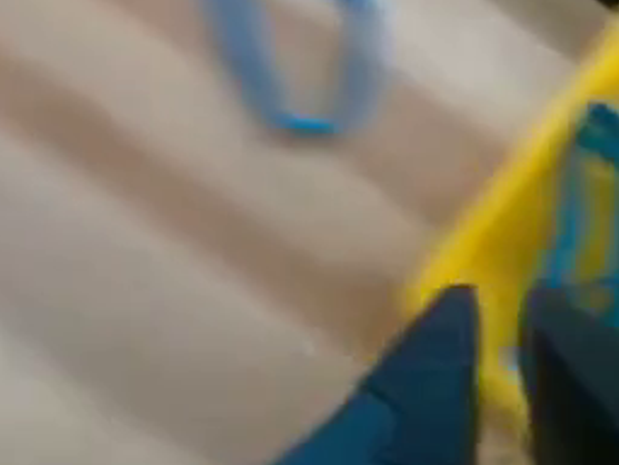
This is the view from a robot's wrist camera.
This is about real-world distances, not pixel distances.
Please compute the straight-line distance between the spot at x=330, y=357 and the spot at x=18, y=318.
Looks like 7.8 centimetres.
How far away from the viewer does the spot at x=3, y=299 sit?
The camera is 20.8 centimetres from the spot at x=3, y=299.
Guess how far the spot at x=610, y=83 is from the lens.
Close to 22.2 centimetres.
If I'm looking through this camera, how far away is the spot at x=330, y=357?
About 21.8 centimetres from the camera.
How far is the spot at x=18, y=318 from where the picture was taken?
Roughly 20.8 centimetres.
